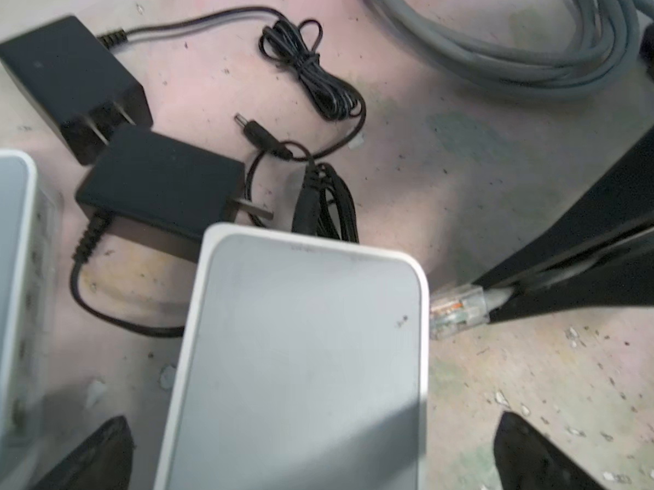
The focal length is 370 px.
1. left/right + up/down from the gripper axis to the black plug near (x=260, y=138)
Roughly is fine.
left 21 mm; up 42 mm
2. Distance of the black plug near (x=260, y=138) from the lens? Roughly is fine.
around 170 mm
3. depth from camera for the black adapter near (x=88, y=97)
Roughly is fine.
around 143 mm
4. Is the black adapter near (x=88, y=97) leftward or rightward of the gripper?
left
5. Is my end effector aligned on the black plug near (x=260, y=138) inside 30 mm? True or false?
false
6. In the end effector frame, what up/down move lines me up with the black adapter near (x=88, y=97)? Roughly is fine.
up 63 mm
